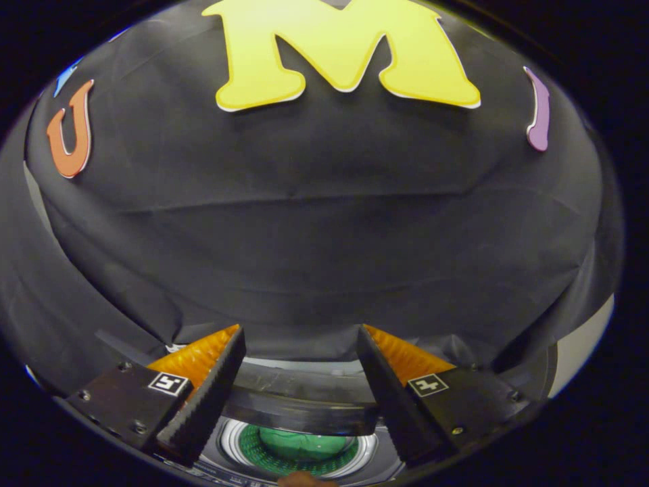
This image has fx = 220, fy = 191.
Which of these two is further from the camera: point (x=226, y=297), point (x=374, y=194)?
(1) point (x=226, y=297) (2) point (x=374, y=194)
(1)
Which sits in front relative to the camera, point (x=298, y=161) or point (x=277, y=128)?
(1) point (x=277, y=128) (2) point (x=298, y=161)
(1)
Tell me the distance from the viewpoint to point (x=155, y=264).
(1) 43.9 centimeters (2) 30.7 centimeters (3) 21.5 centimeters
(1)
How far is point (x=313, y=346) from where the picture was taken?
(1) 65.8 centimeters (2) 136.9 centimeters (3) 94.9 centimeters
(1)
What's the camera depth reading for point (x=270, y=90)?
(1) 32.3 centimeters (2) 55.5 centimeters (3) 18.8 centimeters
(3)
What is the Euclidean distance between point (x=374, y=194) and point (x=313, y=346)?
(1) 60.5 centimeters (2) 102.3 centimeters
(1)
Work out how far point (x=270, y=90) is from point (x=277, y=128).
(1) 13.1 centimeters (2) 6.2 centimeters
(2)
